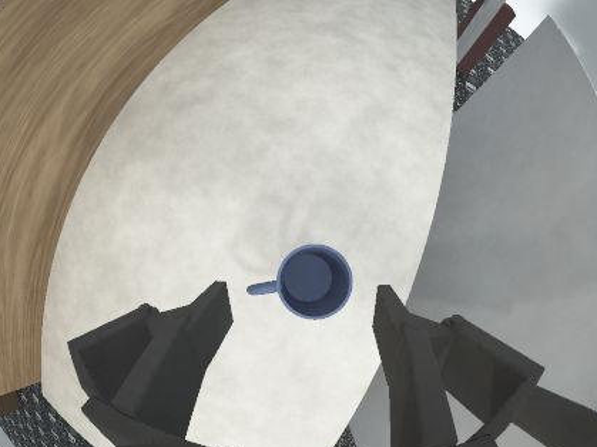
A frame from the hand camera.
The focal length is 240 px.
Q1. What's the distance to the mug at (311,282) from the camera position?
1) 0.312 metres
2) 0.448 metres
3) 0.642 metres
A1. 1

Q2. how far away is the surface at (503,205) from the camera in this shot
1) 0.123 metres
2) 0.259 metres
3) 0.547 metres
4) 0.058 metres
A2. 3

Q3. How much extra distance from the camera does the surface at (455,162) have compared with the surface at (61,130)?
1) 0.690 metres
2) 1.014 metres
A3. 1

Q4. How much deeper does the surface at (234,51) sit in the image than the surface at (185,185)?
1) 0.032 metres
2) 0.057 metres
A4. 2

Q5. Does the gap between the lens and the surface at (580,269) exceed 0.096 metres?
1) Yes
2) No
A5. 1

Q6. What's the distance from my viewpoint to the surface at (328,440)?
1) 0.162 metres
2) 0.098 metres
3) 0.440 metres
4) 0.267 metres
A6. 4

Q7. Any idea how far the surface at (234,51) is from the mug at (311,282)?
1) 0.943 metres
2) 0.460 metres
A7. 2

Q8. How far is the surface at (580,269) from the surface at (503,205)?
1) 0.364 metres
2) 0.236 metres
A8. 1

